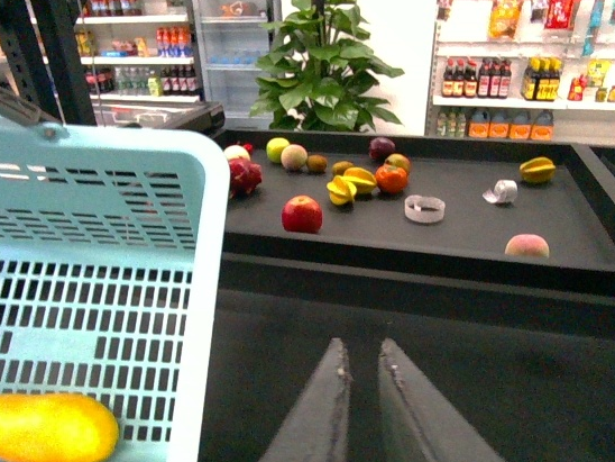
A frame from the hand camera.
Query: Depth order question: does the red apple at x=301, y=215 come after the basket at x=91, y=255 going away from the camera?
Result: Yes
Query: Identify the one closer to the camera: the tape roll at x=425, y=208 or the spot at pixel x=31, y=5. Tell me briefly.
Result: the spot at pixel x=31, y=5
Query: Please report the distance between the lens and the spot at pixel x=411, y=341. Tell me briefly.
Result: Close to 70.1 centimeters.
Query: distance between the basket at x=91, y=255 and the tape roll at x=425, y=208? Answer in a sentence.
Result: They're about 80.0 centimeters apart.
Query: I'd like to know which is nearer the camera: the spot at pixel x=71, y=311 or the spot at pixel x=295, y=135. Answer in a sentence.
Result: It's the spot at pixel x=71, y=311.
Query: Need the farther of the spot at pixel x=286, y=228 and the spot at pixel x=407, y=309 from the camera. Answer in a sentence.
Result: The farther one is the spot at pixel x=286, y=228.
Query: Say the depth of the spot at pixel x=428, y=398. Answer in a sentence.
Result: I'd say 7.6 centimeters.
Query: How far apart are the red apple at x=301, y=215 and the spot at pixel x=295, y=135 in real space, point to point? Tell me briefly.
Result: Close to 61.1 centimeters.
